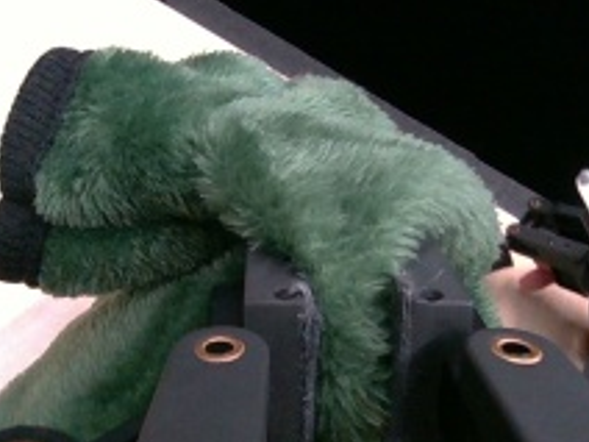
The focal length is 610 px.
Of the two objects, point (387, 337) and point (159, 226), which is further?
point (159, 226)

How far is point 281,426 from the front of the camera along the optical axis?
81mm

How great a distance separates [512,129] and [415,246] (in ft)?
3.844

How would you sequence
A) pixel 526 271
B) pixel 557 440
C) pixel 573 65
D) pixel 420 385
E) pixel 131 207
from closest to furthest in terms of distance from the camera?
pixel 557 440, pixel 420 385, pixel 131 207, pixel 526 271, pixel 573 65

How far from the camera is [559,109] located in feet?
3.603

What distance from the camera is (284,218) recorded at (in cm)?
8.9

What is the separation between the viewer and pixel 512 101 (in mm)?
1149

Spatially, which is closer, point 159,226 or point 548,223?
point 159,226

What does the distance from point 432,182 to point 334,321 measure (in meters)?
0.027

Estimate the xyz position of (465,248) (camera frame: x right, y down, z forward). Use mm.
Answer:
(27, 4, 96)

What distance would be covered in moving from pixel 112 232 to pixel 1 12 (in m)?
0.401

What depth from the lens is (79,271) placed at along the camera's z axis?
4.56 inches

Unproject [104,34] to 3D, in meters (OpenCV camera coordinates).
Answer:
(-0.145, -0.142, 0.455)

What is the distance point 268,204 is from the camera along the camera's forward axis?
3.55 inches

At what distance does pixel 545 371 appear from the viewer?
2.72 inches

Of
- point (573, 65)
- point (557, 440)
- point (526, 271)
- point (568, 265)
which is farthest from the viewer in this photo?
point (573, 65)

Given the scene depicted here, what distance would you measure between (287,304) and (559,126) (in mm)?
1155

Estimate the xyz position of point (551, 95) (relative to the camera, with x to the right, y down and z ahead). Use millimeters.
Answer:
(464, -226, 1098)

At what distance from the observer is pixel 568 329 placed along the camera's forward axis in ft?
1.291

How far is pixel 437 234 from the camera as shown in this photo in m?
0.093

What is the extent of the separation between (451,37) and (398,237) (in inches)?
46.18

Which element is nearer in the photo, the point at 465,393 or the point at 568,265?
the point at 465,393

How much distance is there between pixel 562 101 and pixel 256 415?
115.7 centimetres
